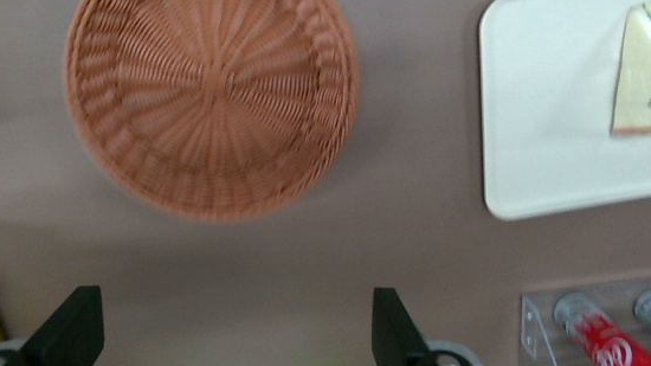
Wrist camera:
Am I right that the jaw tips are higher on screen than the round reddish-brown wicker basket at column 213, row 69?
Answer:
no
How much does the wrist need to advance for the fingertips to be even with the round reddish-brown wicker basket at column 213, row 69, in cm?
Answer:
34.6
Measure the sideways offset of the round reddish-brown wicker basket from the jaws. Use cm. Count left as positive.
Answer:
+5.2
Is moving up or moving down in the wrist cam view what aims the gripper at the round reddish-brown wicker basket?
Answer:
up
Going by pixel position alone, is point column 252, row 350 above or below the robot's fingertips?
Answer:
below
